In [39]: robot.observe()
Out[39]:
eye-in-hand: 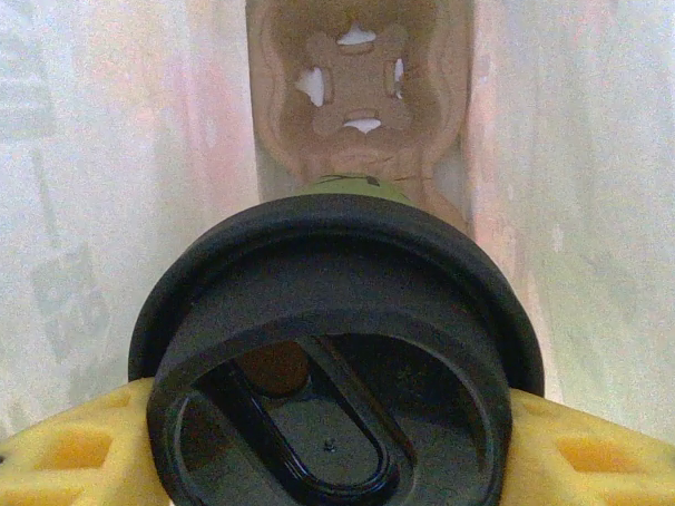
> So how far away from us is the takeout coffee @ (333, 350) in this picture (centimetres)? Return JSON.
{"answer_cm": 7.4}
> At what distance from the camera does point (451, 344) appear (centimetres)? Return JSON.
{"answer_cm": 6.8}
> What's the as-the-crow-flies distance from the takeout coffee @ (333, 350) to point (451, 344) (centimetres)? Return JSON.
{"answer_cm": 1.9}
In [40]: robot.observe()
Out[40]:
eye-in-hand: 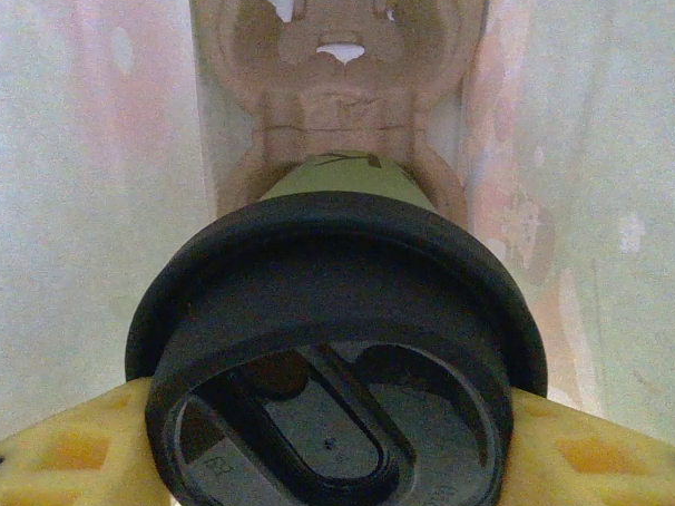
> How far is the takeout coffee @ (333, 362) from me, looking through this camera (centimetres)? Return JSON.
{"answer_cm": 7.5}
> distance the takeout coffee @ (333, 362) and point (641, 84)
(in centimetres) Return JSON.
{"answer_cm": 18.6}
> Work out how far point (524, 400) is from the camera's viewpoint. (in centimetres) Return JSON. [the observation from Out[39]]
{"answer_cm": 8.4}
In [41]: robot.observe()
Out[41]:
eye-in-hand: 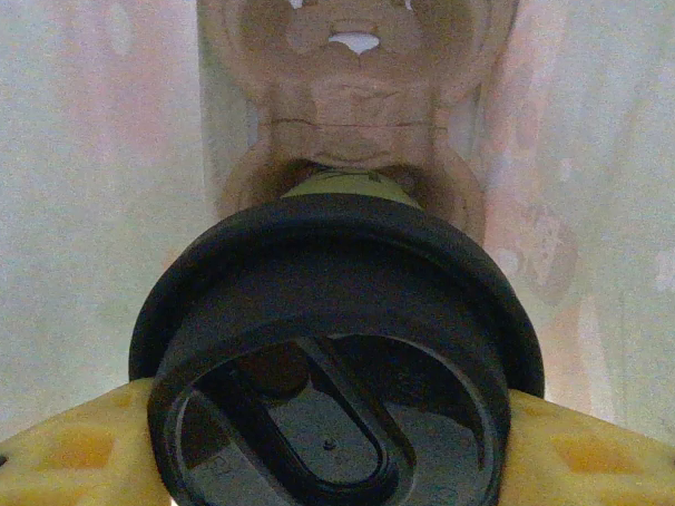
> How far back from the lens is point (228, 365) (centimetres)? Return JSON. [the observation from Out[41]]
{"answer_cm": 7.7}
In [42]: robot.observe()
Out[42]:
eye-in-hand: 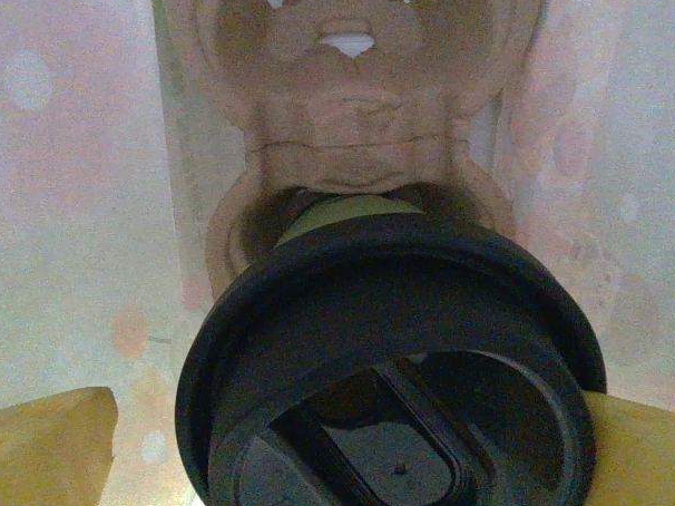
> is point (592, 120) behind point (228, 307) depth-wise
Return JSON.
{"answer": true}
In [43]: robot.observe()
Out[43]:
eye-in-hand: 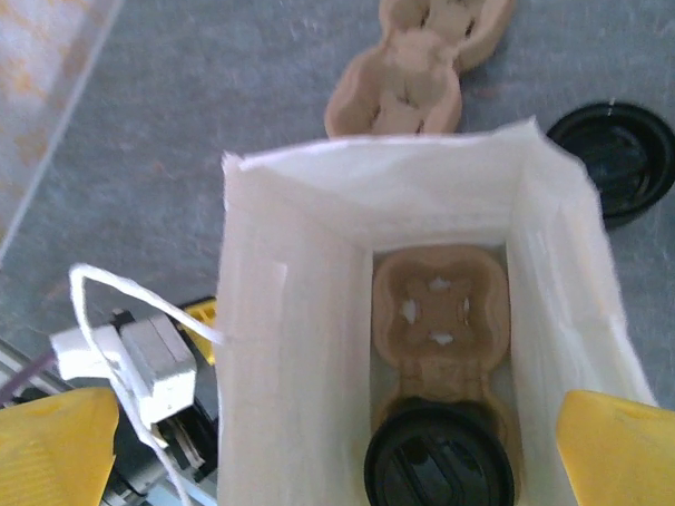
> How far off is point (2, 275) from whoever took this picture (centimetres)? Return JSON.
{"answer_cm": 56.1}
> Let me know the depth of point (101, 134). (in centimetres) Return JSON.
{"answer_cm": 55.2}
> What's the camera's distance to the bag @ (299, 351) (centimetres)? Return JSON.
{"answer_cm": 22.7}
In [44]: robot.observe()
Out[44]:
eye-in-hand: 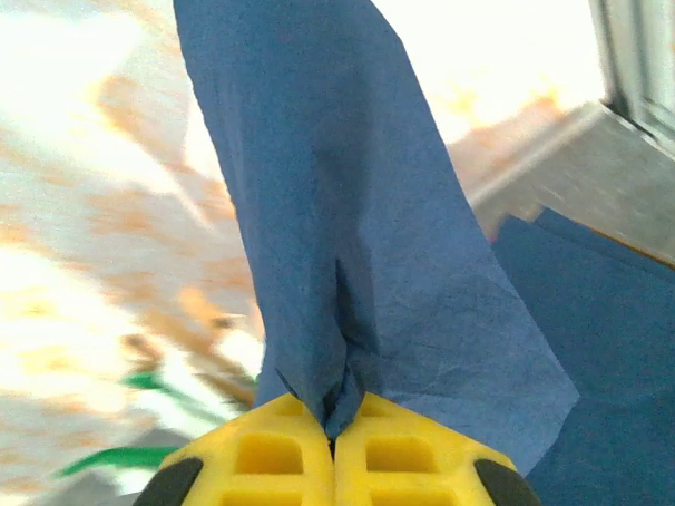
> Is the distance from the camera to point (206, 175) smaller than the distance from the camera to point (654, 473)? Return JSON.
{"answer": false}
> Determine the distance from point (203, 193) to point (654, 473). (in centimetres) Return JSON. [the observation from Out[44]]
{"answer_cm": 35.8}
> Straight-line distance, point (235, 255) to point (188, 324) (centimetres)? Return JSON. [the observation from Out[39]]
{"answer_cm": 1.5}
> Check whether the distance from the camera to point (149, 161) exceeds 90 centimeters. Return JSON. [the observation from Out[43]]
{"answer": false}
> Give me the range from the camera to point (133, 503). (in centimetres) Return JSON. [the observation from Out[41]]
{"answer_cm": 7.1}
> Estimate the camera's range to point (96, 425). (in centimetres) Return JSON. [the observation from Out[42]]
{"answer_cm": 8.5}
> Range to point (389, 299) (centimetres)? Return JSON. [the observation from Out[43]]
{"answer_cm": 36.2}
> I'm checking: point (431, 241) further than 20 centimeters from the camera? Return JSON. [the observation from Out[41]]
{"answer": false}
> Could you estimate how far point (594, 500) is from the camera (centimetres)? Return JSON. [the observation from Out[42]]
{"answer_cm": 8.2}
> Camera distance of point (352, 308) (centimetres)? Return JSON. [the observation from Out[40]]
{"answer_cm": 6.7}
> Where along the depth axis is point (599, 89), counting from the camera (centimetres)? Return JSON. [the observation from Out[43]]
{"answer_cm": 38.3}
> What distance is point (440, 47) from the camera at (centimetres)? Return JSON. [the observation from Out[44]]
{"answer_cm": 34.4}
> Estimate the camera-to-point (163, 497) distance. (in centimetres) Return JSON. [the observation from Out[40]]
{"answer_cm": 8.4}
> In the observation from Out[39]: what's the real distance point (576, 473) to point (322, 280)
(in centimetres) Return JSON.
{"answer_cm": 4.8}
